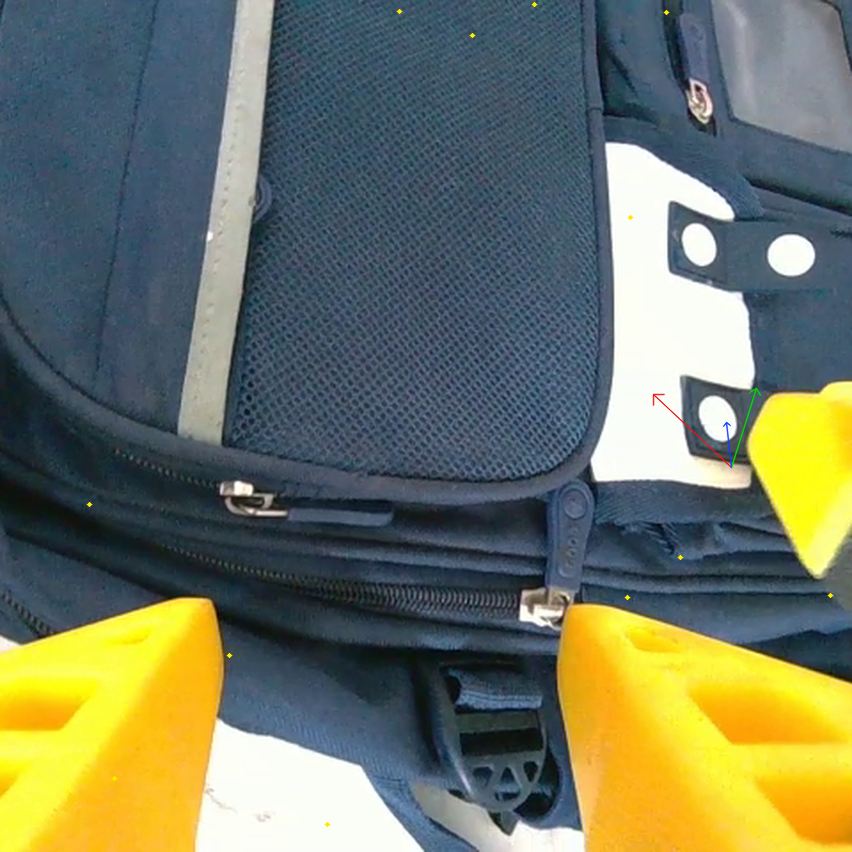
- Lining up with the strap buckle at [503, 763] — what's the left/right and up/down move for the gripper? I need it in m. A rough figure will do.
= right by 0.03 and down by 0.08
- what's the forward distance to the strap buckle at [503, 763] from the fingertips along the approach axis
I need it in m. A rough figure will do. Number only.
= 0.03
